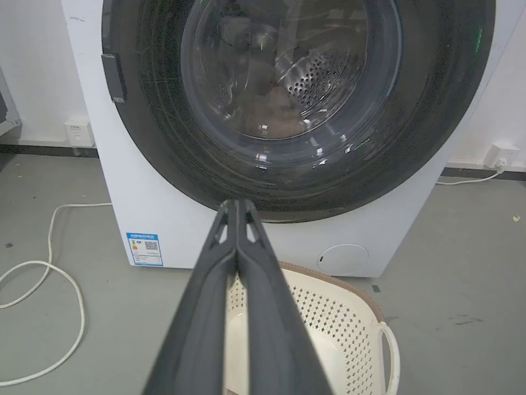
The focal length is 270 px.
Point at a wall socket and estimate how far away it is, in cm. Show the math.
Location: (503, 151)
Edge pixels: (489, 150), (513, 162)
Apparent span = √((513 - 489)² + (162 - 150)²) = 27 px
Actual span ≈ 10.6 cm
Depth = focal length × actual span / apparent span = 270 × 10.6 / 27 = 106.0 cm
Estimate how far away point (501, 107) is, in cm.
93.1
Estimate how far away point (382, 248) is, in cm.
58.9
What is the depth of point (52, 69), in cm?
91.7
